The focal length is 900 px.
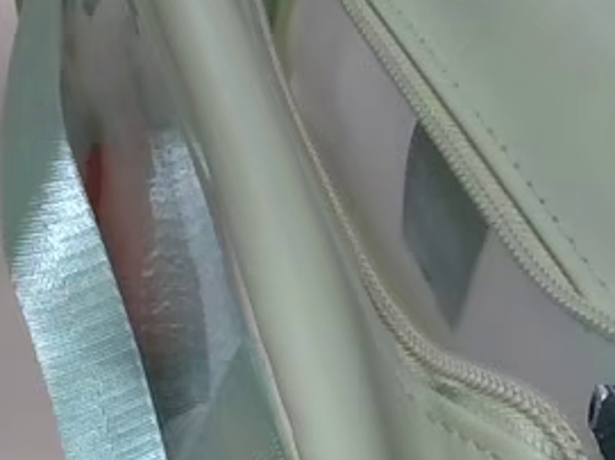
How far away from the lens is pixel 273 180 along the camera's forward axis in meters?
0.107

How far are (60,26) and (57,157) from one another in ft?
0.087

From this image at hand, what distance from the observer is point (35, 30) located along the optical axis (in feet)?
0.607

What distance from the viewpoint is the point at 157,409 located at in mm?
168

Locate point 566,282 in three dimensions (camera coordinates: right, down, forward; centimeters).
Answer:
(3.4, 0.7, 12.4)

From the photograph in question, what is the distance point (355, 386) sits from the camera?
0.093 meters

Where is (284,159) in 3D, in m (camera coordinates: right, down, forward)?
(-0.003, -0.008, 0.109)

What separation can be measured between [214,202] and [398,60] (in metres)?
0.050

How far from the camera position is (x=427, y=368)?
4.28 inches

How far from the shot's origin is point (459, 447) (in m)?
0.104

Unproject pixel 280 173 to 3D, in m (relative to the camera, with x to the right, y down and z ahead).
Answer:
(-0.003, -0.006, 0.108)

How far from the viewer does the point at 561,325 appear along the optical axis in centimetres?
12.8

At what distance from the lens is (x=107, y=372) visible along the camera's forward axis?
0.173m

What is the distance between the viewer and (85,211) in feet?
0.603

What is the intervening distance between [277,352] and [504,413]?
29mm

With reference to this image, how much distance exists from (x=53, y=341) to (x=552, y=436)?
11.0 centimetres
